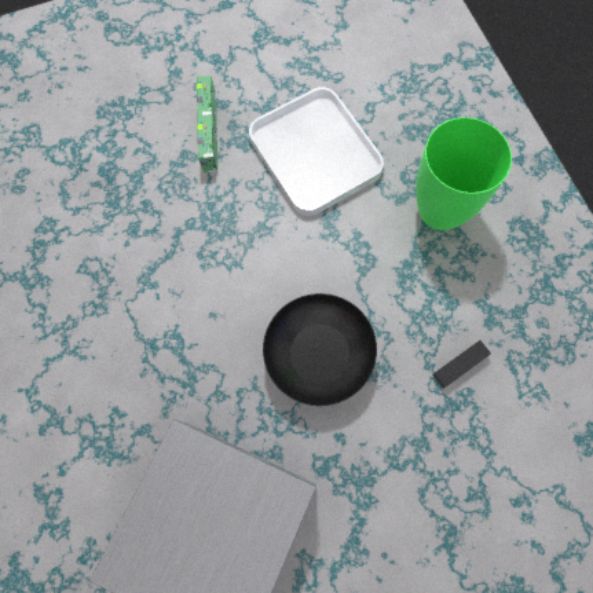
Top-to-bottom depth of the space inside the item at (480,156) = 4.8 inches
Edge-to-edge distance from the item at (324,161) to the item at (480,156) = 2.0 inches
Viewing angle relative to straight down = 17°
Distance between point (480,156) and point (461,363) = 8.8 inches
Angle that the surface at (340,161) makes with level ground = 0°
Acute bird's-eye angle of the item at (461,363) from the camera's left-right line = 34°
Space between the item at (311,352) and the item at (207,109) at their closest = 7.7 inches
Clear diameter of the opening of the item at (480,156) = 3.2 inches
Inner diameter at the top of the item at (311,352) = 4.6 inches
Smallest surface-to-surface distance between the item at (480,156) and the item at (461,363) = 5.0 inches
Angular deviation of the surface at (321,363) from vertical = 90°
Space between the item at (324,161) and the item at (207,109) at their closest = 1.6 inches
